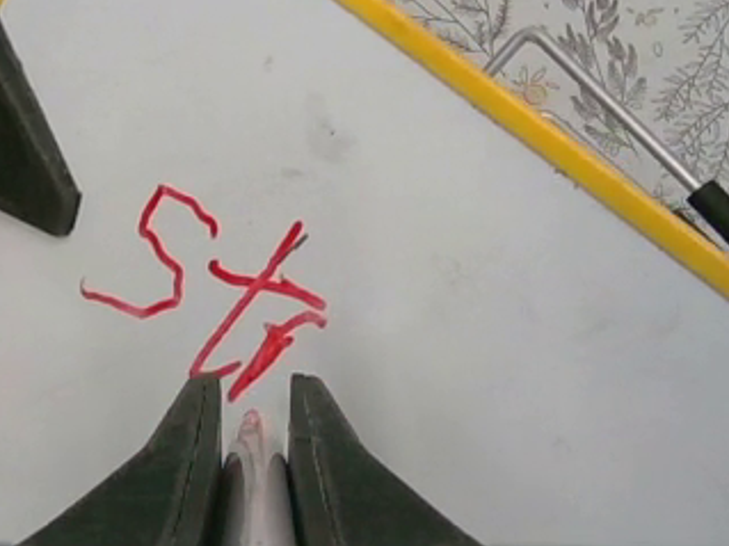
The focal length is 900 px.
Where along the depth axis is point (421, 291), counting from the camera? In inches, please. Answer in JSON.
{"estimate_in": 7.8}

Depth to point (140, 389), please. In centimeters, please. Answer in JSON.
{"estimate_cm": 22.7}

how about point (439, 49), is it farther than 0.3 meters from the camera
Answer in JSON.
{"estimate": false}

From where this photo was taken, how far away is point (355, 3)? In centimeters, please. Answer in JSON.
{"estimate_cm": 19.0}

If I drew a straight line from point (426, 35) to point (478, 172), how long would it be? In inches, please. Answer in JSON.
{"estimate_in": 1.2}

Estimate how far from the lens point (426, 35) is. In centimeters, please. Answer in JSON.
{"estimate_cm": 18.7}

